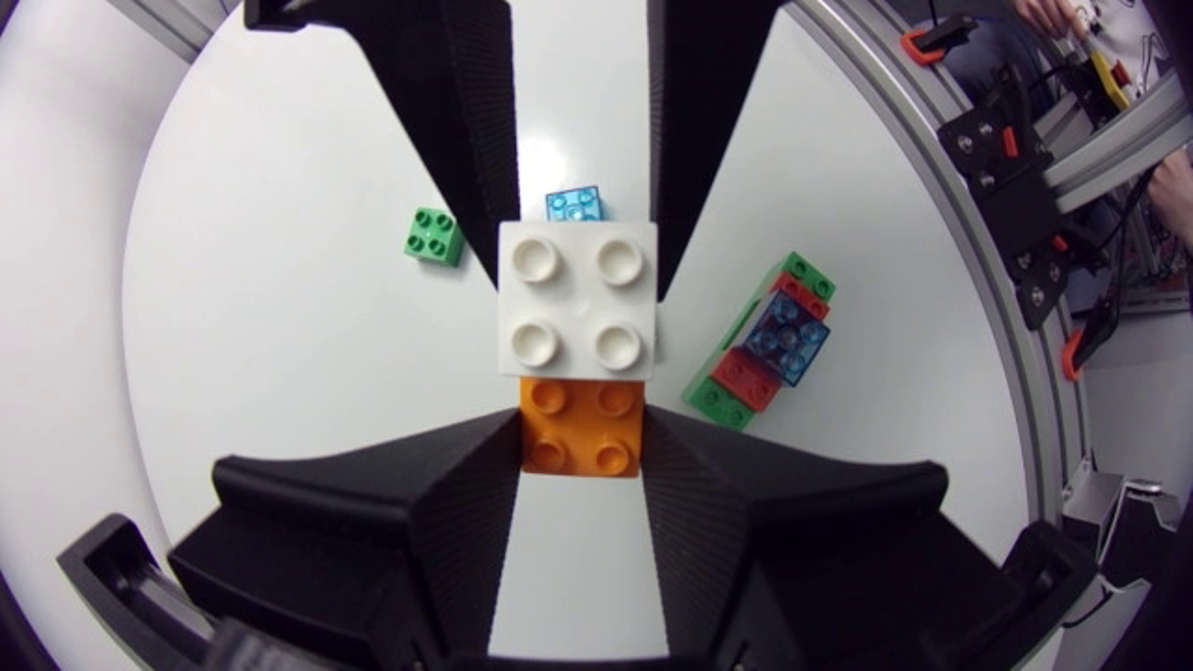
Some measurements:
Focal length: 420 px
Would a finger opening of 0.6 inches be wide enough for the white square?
No.

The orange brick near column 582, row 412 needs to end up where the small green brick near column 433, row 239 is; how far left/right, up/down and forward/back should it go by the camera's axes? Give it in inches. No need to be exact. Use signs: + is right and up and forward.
(-3, 3, 6)

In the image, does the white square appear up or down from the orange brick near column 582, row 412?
up

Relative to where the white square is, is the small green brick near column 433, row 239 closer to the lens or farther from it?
farther

